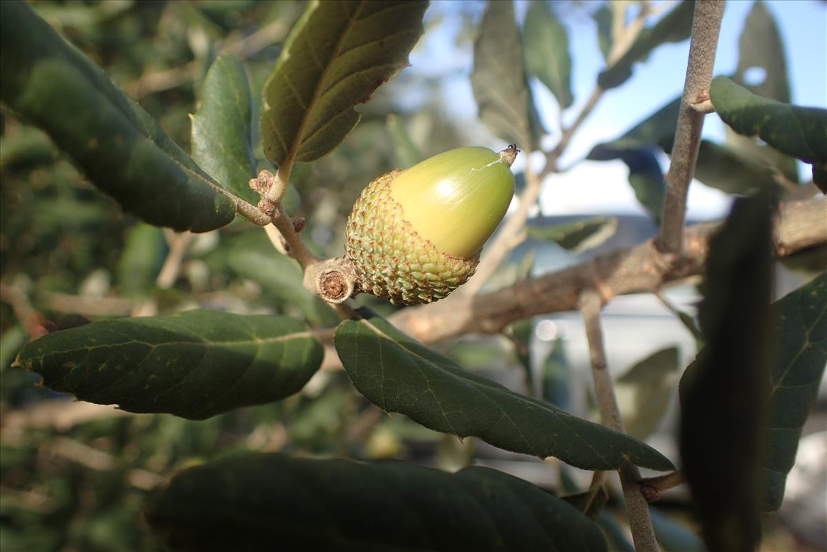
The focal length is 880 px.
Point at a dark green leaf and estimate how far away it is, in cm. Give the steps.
Location: (475, 401)
Opposite edges: (333, 341), (668, 468)
Size in pixels = √((668 - 333)² + (468 - 341)²) = 358 px
True size ≈ 4.0 cm
Distance from the camera = focal length × true size / size in pixels = 880 × 4.0 / 358 = 9.8 cm
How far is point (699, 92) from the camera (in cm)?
10.1
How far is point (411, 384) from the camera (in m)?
0.100
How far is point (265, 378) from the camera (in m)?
0.116
